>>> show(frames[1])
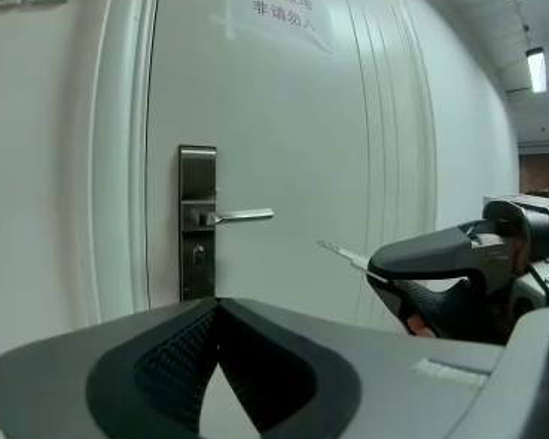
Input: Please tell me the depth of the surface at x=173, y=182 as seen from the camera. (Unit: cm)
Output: 36.4 cm
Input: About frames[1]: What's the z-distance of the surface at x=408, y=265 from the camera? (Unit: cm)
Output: 16.3 cm
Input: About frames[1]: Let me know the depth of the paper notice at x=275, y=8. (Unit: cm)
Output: 41.9 cm
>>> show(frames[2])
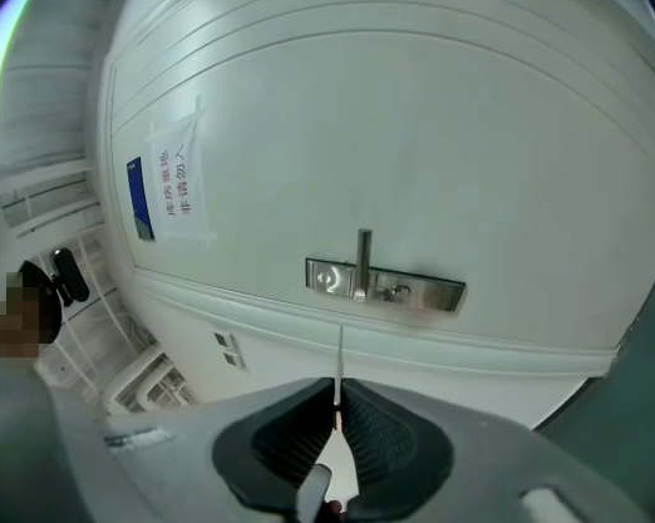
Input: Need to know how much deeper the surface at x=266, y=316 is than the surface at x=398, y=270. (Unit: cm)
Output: 13.5 cm
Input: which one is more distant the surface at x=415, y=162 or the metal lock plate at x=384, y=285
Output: the metal lock plate at x=384, y=285
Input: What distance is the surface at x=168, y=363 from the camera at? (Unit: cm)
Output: 97.7 cm
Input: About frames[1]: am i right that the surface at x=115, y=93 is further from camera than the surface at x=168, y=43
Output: nope
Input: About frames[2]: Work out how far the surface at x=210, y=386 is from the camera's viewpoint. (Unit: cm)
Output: 90.5 cm
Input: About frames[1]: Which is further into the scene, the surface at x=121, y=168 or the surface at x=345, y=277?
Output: the surface at x=345, y=277
